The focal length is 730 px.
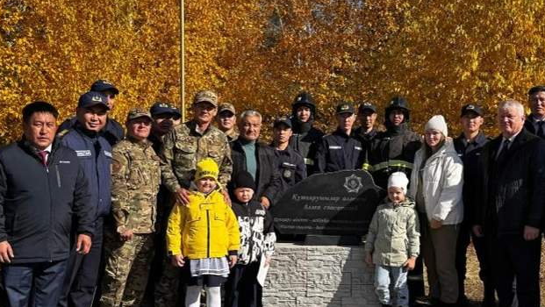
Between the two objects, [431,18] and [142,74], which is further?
[142,74]

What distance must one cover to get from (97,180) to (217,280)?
1378 mm

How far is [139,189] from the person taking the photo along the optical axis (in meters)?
6.37

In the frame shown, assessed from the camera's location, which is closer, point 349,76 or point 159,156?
point 159,156

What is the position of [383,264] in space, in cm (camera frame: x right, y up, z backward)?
(104, -104, -679)

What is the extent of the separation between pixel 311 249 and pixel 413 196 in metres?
1.15

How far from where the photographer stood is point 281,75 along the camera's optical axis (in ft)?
70.1

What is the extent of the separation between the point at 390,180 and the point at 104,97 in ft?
8.92

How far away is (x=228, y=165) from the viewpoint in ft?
22.5

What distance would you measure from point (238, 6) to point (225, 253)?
14.2m

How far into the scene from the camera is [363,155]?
8.29 m

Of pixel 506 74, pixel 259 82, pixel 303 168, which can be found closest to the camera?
pixel 303 168

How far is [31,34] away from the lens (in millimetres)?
15694

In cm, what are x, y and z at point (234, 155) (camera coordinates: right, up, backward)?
(-37, -2, -717)

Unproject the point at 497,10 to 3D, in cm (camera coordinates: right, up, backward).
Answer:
(367, 234, -1168)

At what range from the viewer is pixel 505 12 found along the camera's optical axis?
11.6m

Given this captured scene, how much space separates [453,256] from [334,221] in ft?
4.04

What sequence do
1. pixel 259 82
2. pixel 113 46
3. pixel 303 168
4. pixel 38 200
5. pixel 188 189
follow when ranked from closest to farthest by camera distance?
pixel 38 200 → pixel 188 189 → pixel 303 168 → pixel 113 46 → pixel 259 82

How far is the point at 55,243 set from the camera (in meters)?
5.29

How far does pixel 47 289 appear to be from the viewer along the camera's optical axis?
5.43 metres

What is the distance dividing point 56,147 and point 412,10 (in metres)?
10.5

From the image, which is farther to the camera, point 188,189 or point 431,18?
point 431,18

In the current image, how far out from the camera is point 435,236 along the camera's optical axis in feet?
23.1
